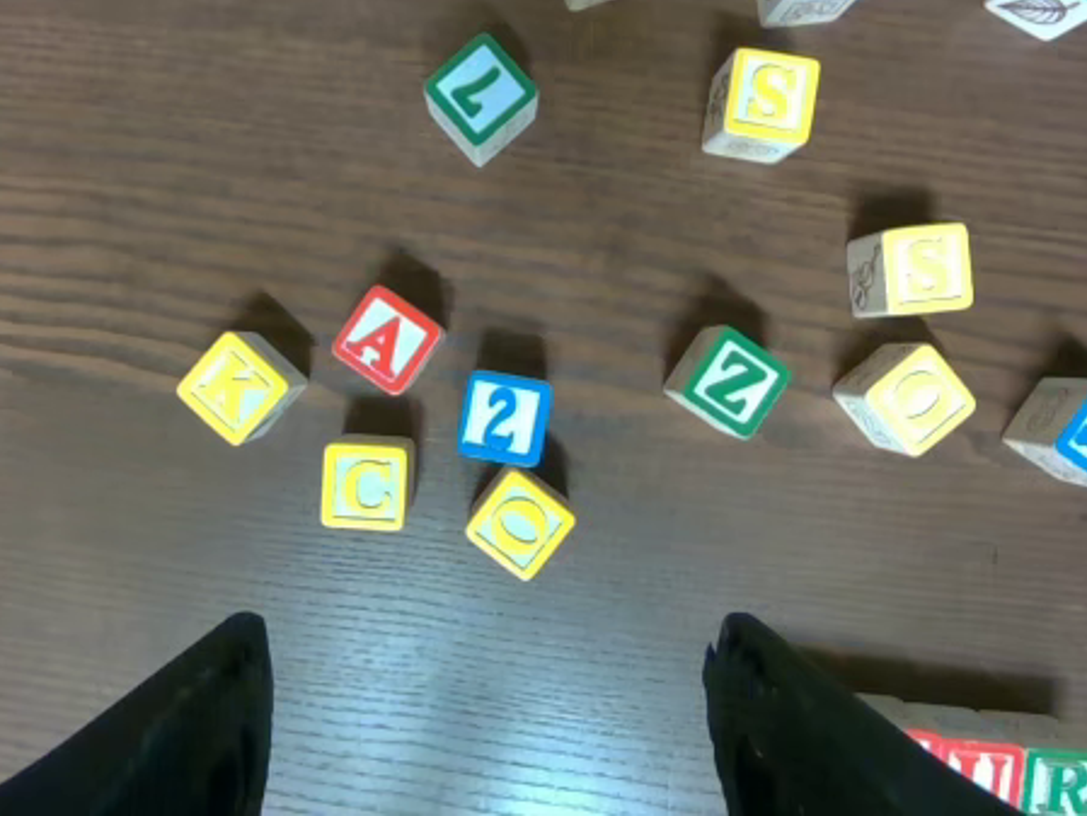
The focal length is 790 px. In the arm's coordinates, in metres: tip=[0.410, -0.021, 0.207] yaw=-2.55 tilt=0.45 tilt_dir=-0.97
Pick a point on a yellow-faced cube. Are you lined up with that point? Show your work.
Yellow-faced cube: at (521, 521)
Spot straight below the gripper: (480, 463)
Gap right in the picture ≈ 0.015 m
Gap up in the picture ≈ -0.017 m
Picture right, in the arm's axes = (cos(yaw), sin(yaw)) = (cos(-2.55), sin(-2.55)) = (-0.830, -0.558)
Picture up, in the arm's axes = (-sin(yaw), cos(yaw)) = (0.558, -0.830)
Move = gap right * picture right + gap up * picture up = 0.015 * (-0.830, -0.558) + (-0.017) * (0.558, -0.830) = (-0.022, 0.006) m
Goal = tip + move = (0.410, -0.021) + (-0.022, 0.006) = (0.388, -0.015) m
Distance to move = sqrt((-0.022)^2 + 0.006^2) = 0.023 m
Lined up (within 0.02 m)? 0.023 >= 0.02, so no
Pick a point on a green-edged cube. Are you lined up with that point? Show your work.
Green-edged cube: at (727, 383)
Spot straight below the gripper: (480, 463)
Gap right in the picture ≈ 0.087 m
Gap up in the picture ≈ 0.032 m
Picture right, in the arm's axes = (cos(yaw), sin(yaw)) = (cos(-2.55), sin(-2.55)) = (-0.830, -0.558)
Picture up, in the arm's axes = (-sin(yaw), cos(yaw)) = (0.558, -0.830)
Move = gap right * picture right + gap up * picture up = 0.087 * (-0.830, -0.558) + 0.032 * (0.558, -0.830) = (-0.054, -0.075) m
Goal = tip + move = (0.410, -0.021) + (-0.054, -0.075) = (0.356, -0.096) m
Distance to move = sqrt((-0.054)^2 + (-0.075)^2) = 0.092 m
Lined up (within 0.02 m)? 0.092 >= 0.02, so no
